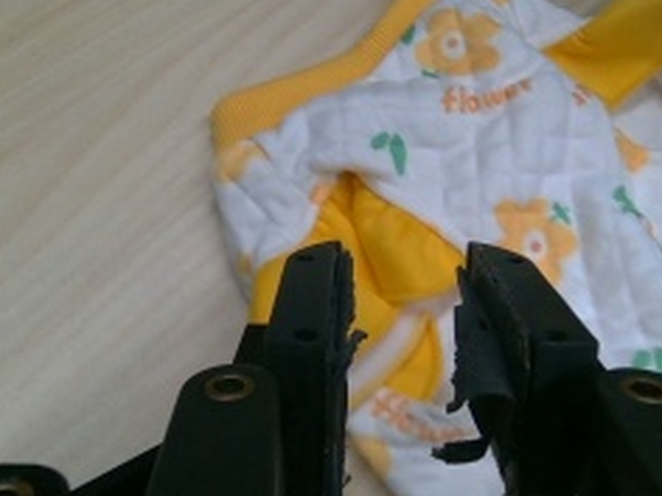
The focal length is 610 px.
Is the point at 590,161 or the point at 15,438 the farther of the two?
the point at 590,161

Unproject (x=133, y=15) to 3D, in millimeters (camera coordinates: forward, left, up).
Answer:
(235, 75, 88)

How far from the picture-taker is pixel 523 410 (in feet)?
0.24

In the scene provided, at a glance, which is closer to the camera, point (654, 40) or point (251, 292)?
point (251, 292)

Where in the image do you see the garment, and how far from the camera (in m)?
(545, 166), 0.187 m

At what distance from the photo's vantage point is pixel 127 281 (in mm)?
190

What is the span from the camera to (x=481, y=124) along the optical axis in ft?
0.64

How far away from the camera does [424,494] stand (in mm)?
167

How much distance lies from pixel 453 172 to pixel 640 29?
0.341 ft

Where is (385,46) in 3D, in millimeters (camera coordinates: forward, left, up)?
(215, -19, 71)

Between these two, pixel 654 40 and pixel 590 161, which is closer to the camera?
pixel 590 161

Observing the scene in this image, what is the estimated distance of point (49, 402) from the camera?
173mm

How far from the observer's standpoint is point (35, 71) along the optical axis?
22.0 centimetres

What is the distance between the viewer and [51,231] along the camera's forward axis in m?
0.20

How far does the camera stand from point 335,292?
0.09m

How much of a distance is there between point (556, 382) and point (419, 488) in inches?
4.24

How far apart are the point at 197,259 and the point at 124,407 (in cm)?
5.0

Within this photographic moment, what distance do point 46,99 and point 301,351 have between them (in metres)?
0.18
